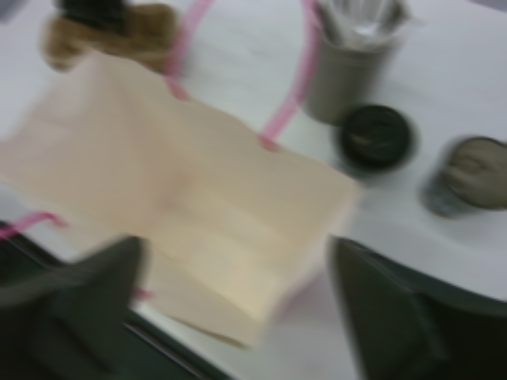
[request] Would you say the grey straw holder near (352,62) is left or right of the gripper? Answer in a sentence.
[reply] To line up with the grey straw holder near (352,62), the gripper must shift right.
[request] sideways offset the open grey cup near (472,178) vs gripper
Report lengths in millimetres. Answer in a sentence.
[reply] The sideways correction needed to align the end effector with the open grey cup near (472,178) is 309 mm to the right.
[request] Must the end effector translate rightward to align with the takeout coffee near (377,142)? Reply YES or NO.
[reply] YES.
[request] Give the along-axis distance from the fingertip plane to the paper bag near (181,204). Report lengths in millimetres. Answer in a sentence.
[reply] Projected onto the approach axis, the distance from the fingertips to the paper bag near (181,204) comes to 207 mm.
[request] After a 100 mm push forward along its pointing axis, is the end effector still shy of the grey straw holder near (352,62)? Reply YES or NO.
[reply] YES.
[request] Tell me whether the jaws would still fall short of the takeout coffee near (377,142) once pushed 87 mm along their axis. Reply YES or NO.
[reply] YES.
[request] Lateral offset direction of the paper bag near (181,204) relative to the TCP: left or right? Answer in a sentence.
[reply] The side of the gripper that the paper bag near (181,204) is on is the left.
